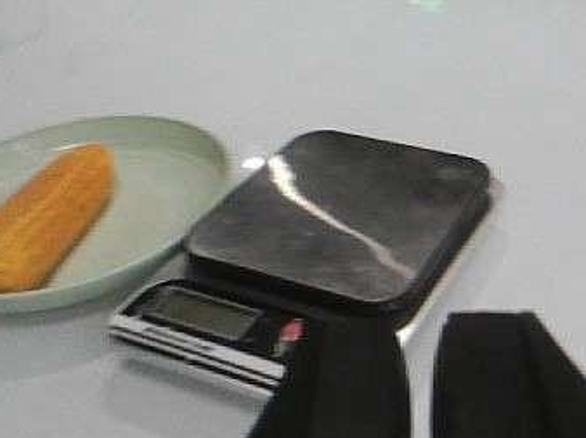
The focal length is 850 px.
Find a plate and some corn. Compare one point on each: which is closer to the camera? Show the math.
Plate: pixel (172, 167), depth ~ 58.1 cm
Corn: pixel (14, 248), depth ~ 46.0 cm
Depths: 46.0 < 58.1
Answer: corn
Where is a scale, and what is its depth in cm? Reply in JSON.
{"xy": [349, 225], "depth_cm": 46.1}
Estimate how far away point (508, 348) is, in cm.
10.7
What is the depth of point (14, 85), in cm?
73.5
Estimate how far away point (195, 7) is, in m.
0.876
